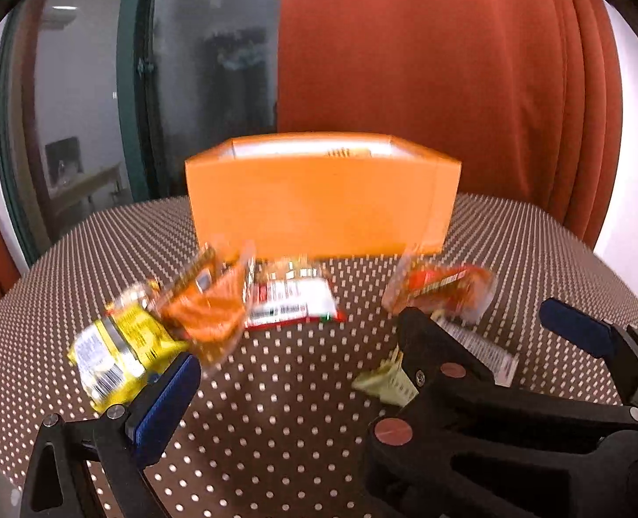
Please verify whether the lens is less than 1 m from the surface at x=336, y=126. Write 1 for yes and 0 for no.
1

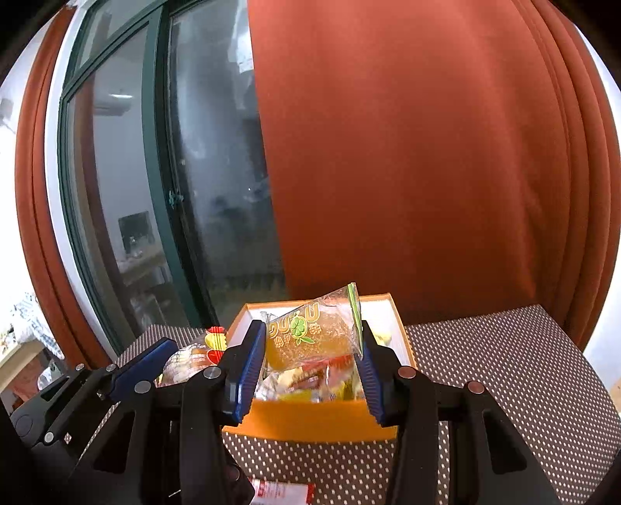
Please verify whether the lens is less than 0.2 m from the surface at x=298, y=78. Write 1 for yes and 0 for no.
0

